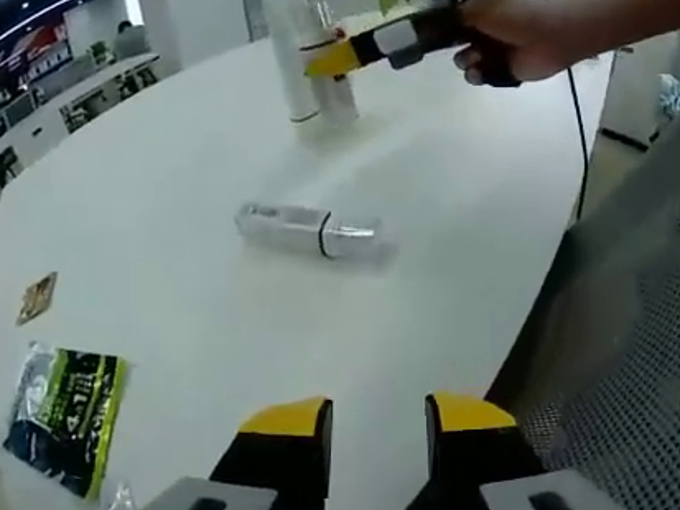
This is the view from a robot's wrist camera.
| point (575, 213) depth | 27.1 centimeters |
| camera-to-white table near (160, 201) distance | 37.1 centimeters |
| point (455, 158) range from camera | 34.4 centimeters |
| farther from lens, point (442, 449) or point (119, 94) | point (119, 94) |
| viewer distance to point (405, 145) | 37.6 centimeters |
| point (211, 379) vs point (162, 504) closest | point (162, 504) |
| Distance (point (162, 504), the white table near (160, 201)) | 38.2 centimeters |
